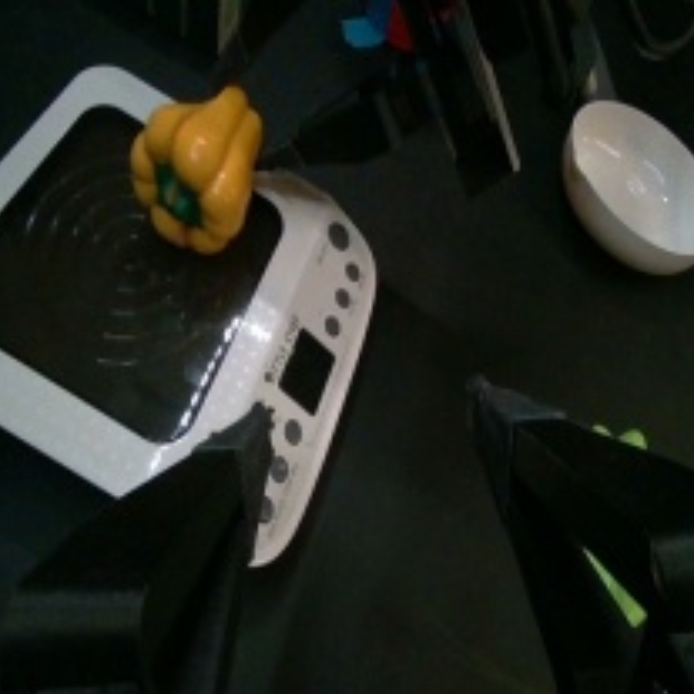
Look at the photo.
Which is farther from the spot the photo was taken from, the spot at 367,186 or the spot at 35,176?
Answer:
the spot at 367,186
Depth estimate for the white stove at 65,306, please.
Answer:
24 centimeters
What's the z-distance of the spot at 88,249 from the camera?
Answer:
26 centimeters
Estimate depth: the spot at 457,236.
Answer:
37 centimeters
Guess how far the spot at 48,387 is from the lens.
Answer:
22 centimeters
Is the spot at 129,688 nearer the camera than the spot at 202,363 is?
Answer:
yes
how far away is the white stove at 65,306 from the spot at 367,186
Answer:
20 centimeters
